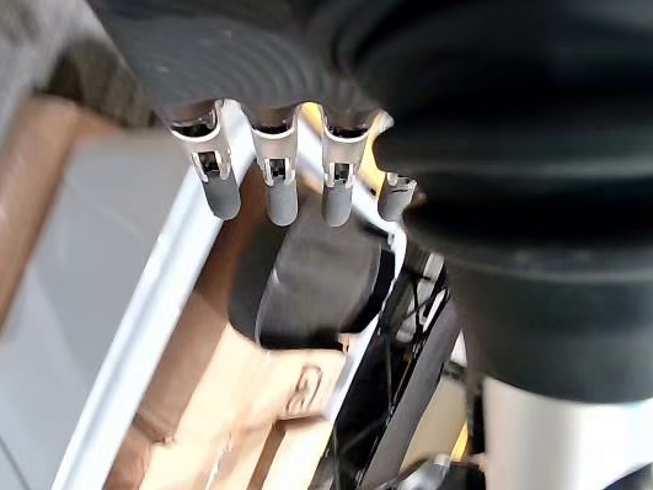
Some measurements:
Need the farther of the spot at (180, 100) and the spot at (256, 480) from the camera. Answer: The spot at (256, 480).
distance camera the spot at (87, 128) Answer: 17.7 in.
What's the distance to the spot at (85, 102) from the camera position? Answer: 23.1 in.
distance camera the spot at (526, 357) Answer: 2.0 in.
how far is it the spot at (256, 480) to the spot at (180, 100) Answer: 18.1 in.
